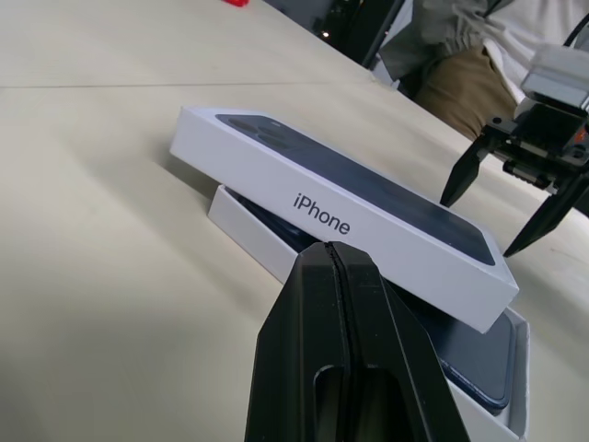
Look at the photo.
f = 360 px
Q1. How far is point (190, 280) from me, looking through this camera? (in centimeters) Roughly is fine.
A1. 17cm

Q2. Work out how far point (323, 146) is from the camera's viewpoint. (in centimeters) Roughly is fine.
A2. 23cm

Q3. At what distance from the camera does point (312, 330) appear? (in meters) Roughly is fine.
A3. 0.06m

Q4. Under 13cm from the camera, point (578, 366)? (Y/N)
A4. N

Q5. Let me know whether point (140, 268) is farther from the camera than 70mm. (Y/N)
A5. Y

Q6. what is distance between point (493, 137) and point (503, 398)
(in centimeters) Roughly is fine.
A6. 19cm

